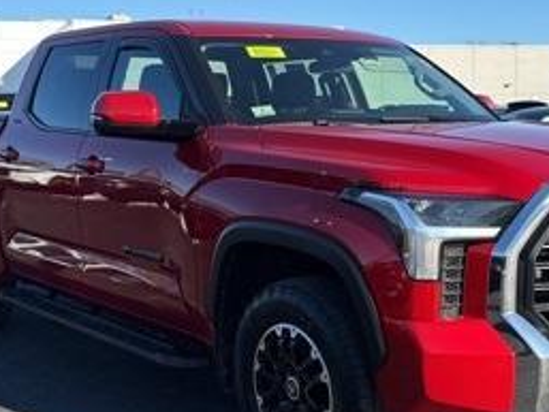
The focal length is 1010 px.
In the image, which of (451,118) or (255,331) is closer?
(255,331)

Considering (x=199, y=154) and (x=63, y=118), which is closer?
(x=199, y=154)

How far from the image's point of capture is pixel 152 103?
14.5 feet

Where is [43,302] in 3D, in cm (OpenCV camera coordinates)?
(-132, 56, 591)

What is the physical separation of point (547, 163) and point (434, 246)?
1.88 feet

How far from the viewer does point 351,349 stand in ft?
11.8

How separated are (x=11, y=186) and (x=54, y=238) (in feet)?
2.22

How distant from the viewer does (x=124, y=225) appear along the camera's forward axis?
4963 millimetres

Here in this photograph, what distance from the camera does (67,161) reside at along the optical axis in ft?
18.0

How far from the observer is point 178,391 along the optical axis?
553 centimetres

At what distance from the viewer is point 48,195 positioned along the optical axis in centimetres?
573

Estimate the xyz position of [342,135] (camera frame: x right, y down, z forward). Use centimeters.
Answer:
(27, -28, 399)

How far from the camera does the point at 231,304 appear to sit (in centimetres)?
435

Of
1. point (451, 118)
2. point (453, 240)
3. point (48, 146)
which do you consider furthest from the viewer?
point (48, 146)

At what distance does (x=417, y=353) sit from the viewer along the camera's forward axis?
3.35 meters

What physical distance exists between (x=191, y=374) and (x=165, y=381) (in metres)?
0.19

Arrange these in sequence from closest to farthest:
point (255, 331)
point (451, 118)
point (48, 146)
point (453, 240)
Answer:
point (453, 240) → point (255, 331) → point (451, 118) → point (48, 146)

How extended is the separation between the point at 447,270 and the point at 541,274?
1.11 ft

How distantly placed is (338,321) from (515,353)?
675 mm

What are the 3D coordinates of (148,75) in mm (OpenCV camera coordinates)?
(-618, -644, 5069)

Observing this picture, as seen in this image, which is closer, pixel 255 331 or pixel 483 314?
pixel 483 314

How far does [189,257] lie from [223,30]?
3.99ft

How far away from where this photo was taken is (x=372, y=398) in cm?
359
